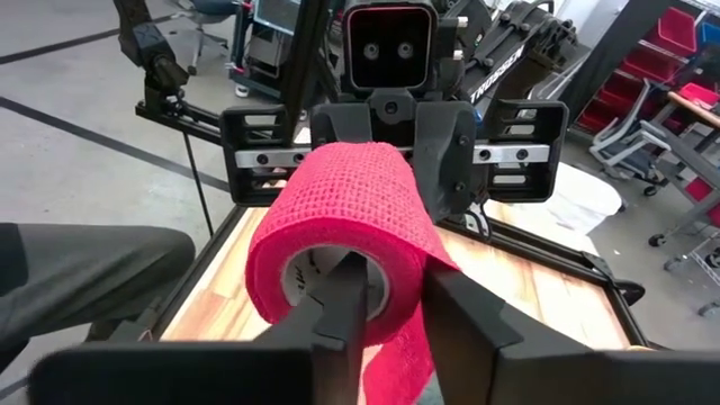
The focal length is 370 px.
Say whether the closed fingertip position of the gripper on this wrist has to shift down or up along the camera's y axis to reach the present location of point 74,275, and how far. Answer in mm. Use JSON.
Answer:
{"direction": "down", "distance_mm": 97}

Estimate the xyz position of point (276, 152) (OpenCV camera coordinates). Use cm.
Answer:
(-4.7, -2.9, 19.8)

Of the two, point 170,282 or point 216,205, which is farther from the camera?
point 216,205

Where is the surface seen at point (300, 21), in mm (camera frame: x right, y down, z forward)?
(-92, -276, 544)

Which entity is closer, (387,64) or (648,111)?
(387,64)

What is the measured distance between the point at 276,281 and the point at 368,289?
0.025 m

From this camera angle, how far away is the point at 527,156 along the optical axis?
0.199 m

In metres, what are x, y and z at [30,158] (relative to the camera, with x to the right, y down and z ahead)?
(-1.490, -0.212, 1.619)

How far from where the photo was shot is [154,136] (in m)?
1.991

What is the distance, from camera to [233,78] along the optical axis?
2498mm

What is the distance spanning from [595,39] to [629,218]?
2194 millimetres

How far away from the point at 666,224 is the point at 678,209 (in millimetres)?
552

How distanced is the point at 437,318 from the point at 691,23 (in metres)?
5.025

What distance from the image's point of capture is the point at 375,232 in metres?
0.088

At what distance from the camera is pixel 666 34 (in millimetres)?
3528

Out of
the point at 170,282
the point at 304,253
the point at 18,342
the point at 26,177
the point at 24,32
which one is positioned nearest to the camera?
the point at 304,253

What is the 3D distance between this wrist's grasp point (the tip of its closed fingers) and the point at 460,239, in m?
0.638

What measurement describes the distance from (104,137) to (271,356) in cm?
228.2

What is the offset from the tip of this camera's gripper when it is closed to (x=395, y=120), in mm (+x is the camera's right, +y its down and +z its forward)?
(7, -64, 86)

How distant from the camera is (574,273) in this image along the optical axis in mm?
745

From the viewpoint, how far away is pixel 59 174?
5.247 ft

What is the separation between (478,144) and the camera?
0.199 m

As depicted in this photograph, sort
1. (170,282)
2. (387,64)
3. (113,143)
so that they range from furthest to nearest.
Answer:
(113,143) → (170,282) → (387,64)

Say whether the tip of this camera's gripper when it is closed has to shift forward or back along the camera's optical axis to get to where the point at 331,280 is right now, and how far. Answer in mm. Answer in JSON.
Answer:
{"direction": "back", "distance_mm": 27}

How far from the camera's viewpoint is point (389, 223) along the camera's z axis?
90 mm

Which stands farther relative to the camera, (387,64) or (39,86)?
(39,86)

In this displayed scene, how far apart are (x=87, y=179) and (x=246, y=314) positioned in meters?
1.632
